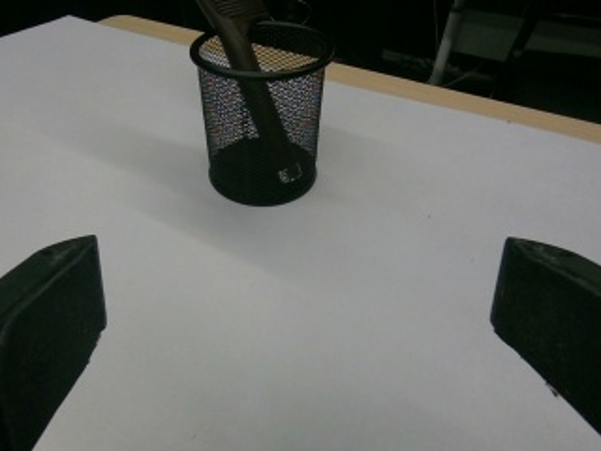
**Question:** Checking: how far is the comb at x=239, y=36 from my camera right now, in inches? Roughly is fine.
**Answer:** About 10 inches

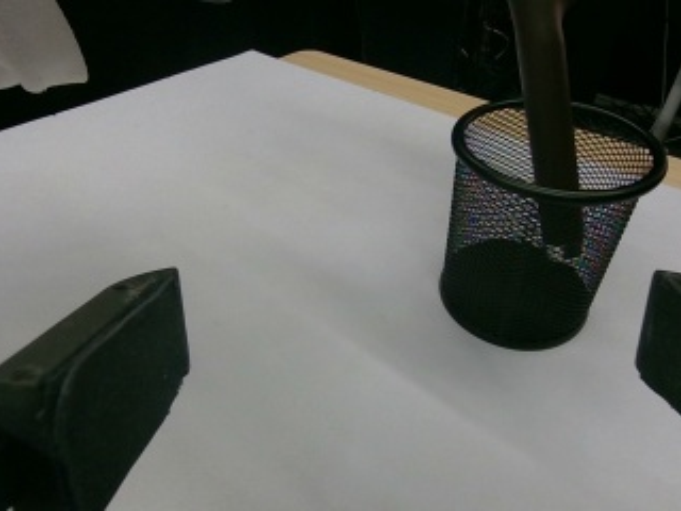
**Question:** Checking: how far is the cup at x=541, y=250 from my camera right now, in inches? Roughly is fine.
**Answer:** About 8 inches

